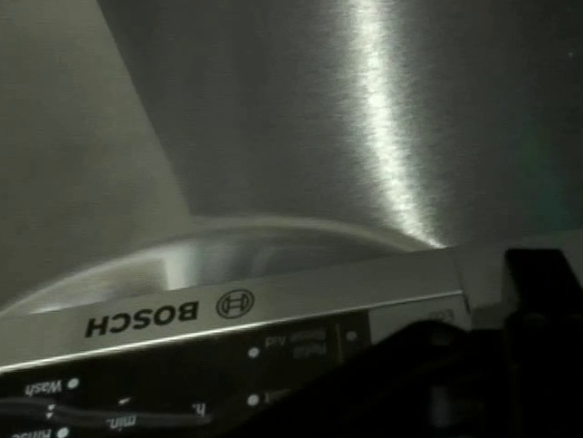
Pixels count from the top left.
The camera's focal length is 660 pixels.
Find the depth of the spot at (142, 31).
A: 260 millimetres B: 444 millimetres
B

Estimate the camera's range to the spot at (128, 202).
A: 137 millimetres B: 296 millimetres
B

Which is closer to where the photo was taken from, the spot at (534, 94) or the spot at (90, 423)?
A: the spot at (90, 423) B: the spot at (534, 94)
A

How far is the spot at (534, 94) away from the spot at (407, 131)?
A: 18 millimetres B: 64 millimetres C: 10 millimetres D: 34 millimetres
B

depth from camera for the spot at (138, 159)
A: 668 millimetres B: 322 millimetres C: 223 millimetres D: 464 millimetres
B

Compute the depth of the spot at (407, 131) in camera coordinates.
A: 294 millimetres B: 144 millimetres
A

Could you estimate how far the spot at (301, 111) is from the camera?
A: 176 millimetres B: 606 millimetres C: 327 millimetres D: 95 millimetres
C

